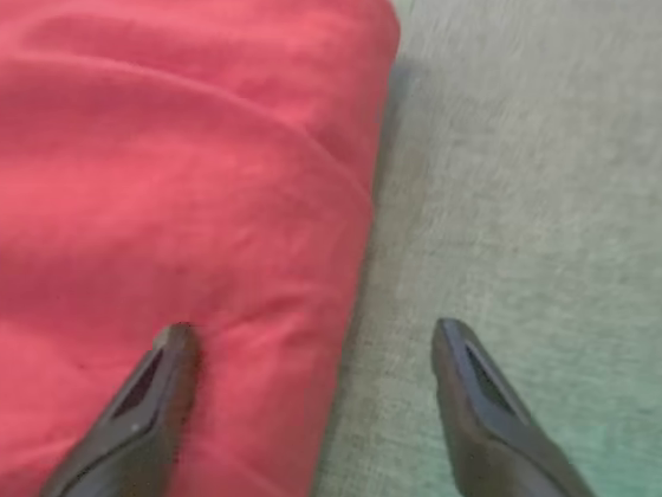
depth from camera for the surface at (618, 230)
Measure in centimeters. 13.0 centimeters from the camera.
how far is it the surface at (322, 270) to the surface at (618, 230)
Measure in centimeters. About 6.7 centimeters.
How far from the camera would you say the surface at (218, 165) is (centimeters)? The depth is 11.4 centimeters.
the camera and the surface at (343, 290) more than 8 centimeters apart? Yep.
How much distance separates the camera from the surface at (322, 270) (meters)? Around 0.114 meters.
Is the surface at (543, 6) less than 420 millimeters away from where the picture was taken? Yep.
